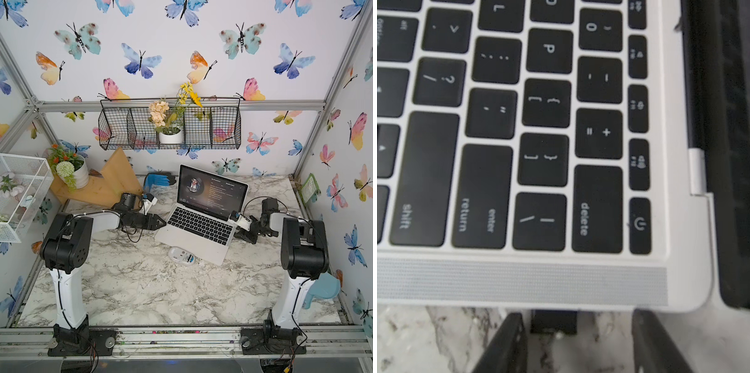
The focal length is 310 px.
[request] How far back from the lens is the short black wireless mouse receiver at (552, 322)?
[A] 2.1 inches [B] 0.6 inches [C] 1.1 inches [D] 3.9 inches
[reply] D
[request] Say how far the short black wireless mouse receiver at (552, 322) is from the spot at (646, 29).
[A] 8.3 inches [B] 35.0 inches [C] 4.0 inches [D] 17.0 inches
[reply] C
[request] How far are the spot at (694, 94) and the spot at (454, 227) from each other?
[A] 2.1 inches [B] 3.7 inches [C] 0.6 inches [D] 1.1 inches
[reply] B
